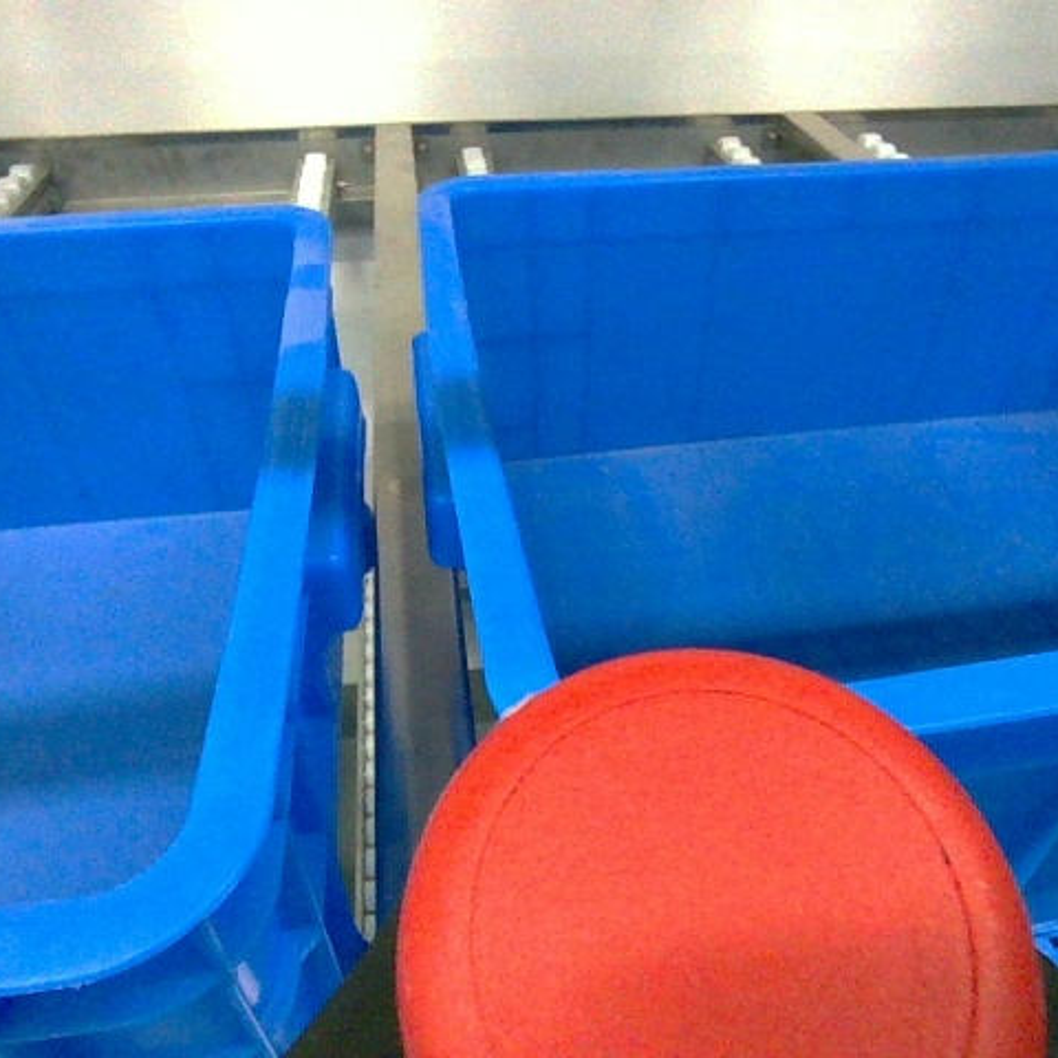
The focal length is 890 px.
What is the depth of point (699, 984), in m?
0.064
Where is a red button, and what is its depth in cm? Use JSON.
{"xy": [721, 871], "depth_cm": 6.7}
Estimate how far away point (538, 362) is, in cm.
45.1
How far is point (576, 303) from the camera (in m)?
0.432
